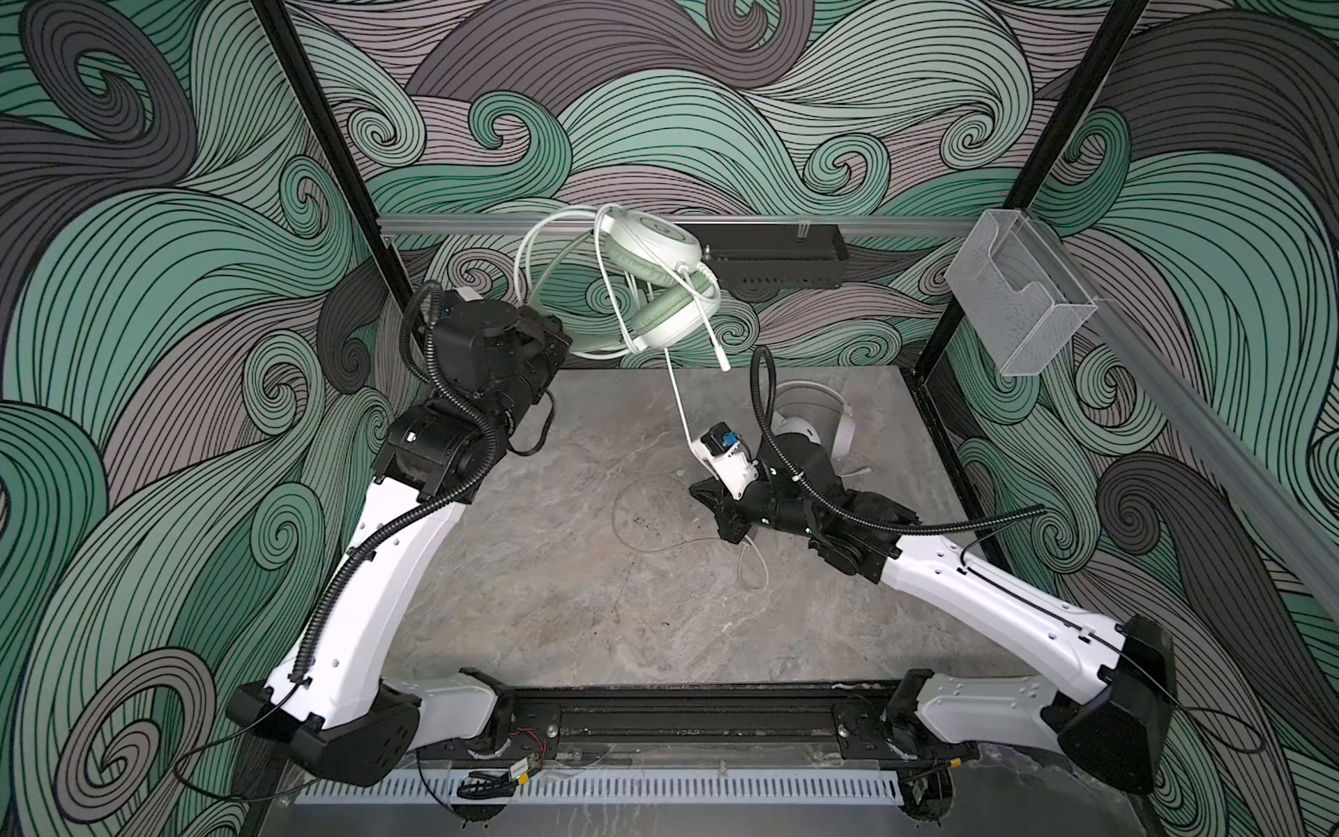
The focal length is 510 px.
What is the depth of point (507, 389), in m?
0.473
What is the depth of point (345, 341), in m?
0.919
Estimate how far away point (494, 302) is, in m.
0.452
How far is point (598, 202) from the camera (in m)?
0.971
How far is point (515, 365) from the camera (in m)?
0.452
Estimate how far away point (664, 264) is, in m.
0.465
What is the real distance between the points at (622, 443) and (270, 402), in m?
0.614
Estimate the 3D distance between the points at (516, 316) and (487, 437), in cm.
10.6
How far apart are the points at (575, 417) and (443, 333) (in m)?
0.752
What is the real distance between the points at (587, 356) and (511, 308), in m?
0.173
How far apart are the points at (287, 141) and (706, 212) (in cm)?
69.6
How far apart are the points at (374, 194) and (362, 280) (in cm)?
16.1
